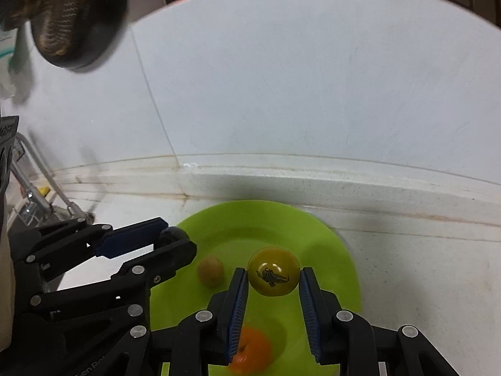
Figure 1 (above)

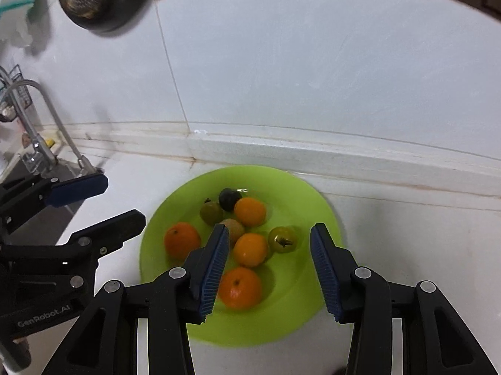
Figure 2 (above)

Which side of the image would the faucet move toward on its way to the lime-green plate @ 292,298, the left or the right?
right
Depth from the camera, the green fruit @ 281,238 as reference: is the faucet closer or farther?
farther
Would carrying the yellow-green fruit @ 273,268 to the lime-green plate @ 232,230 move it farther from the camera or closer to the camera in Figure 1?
farther
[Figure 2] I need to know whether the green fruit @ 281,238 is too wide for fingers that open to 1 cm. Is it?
Yes.
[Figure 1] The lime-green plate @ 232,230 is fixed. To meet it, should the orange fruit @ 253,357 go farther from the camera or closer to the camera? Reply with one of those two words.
farther
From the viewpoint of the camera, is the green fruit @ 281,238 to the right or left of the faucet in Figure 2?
right
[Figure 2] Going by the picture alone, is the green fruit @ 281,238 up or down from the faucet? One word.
down
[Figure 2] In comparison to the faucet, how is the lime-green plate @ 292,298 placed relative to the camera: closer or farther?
closer
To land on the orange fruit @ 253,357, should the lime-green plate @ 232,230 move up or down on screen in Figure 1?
down
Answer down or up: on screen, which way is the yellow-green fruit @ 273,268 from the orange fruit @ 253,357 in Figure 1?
up
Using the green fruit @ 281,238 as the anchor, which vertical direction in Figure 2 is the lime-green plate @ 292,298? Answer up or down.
down
